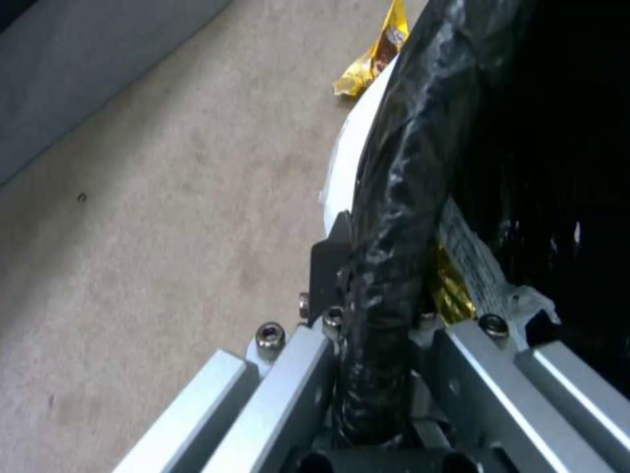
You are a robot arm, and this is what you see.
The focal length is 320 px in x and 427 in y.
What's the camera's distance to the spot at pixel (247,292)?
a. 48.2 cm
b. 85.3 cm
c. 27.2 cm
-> a. 48.2 cm
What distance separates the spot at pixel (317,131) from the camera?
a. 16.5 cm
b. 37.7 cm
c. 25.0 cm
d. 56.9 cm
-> d. 56.9 cm
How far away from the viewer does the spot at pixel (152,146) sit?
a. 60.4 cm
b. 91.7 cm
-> a. 60.4 cm
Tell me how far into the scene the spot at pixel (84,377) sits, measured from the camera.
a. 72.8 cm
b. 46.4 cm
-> b. 46.4 cm
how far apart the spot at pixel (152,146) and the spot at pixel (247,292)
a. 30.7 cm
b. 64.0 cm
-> a. 30.7 cm
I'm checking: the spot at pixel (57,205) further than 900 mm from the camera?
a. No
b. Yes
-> a. No
